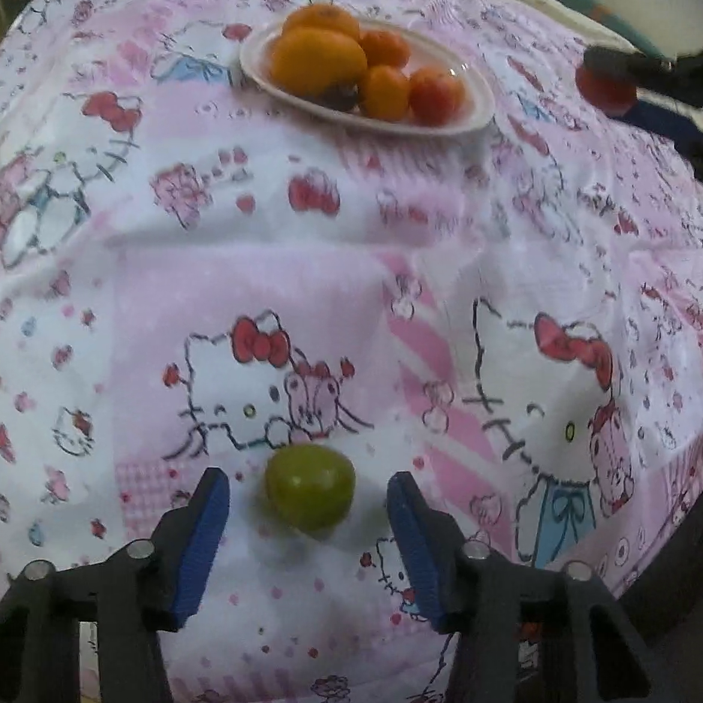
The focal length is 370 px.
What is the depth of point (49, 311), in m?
0.125
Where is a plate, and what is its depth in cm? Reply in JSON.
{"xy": [481, 99], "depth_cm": 20.1}
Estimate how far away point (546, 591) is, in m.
0.060
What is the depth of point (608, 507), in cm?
13.7
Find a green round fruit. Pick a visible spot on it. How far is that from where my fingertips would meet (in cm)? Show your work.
Where the fingertips would meet: pixel (306, 480), depth: about 13.1 cm
Green round fruit: pixel (310, 487), depth: about 11.4 cm
Ahead = object depth - fingertip depth = 11.4 - 13.1 = -1.7 cm
Right of the fingertips: about 0.1 cm
Down from the fingertips: about -0.2 cm
Total distance = sqrt(ahead^2 + right^2 + down^2) = sqrt((-1.7)^2 + 0.1^2 + (-0.2)^2) = 1.7 cm
